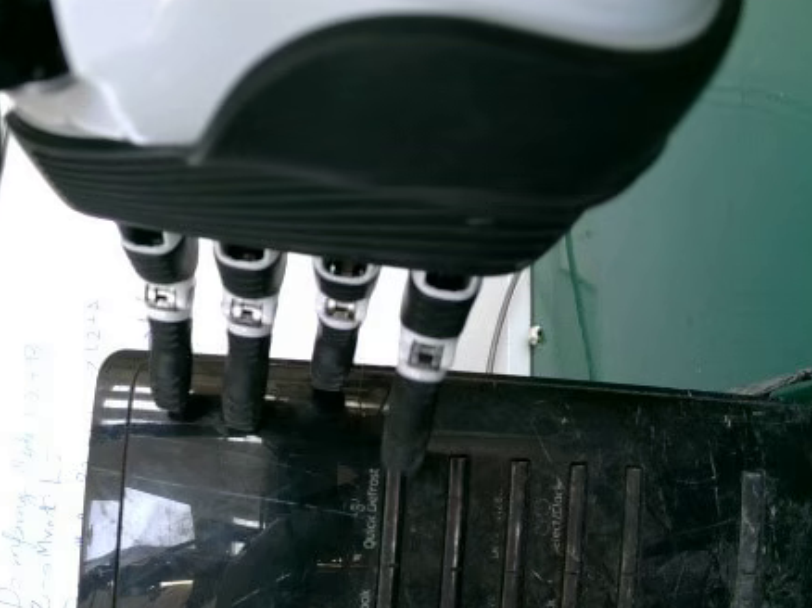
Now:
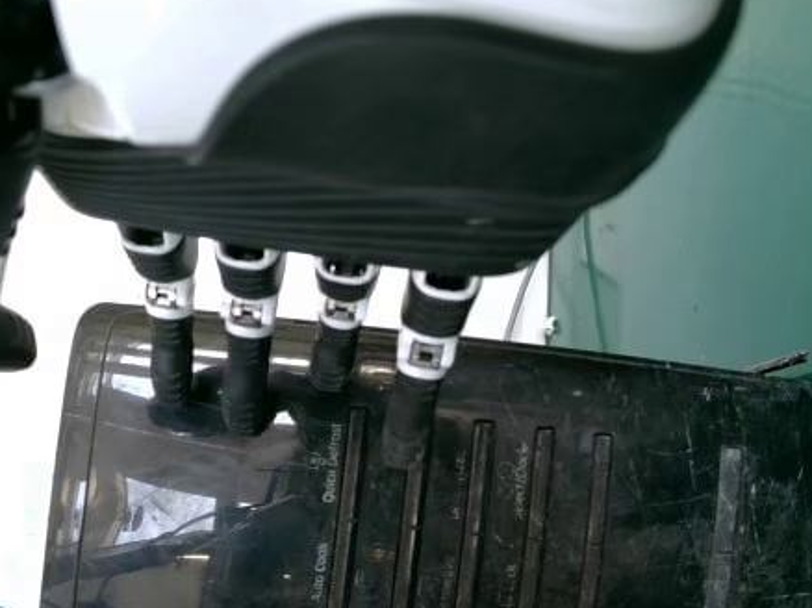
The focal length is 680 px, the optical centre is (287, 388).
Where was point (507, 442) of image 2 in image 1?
[542, 479]
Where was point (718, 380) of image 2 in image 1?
[737, 407]
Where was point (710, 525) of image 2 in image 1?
[735, 548]
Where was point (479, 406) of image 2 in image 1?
[513, 443]
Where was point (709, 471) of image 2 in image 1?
[732, 496]
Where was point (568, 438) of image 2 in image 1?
[600, 472]
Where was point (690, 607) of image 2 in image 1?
out of view
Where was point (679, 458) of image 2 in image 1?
[705, 485]
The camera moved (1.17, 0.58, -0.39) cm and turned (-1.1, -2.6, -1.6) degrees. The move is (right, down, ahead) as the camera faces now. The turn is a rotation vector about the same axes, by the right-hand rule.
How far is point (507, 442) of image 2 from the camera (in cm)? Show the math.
Match in image 1: (542, 479)
Lens distortion: too large to triangulate
Depth by eye ≈ 12.4 cm
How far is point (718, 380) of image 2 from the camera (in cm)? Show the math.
Match in image 1: (737, 407)
Lens distortion: too large to triangulate
Depth by eye ≈ 12.5 cm
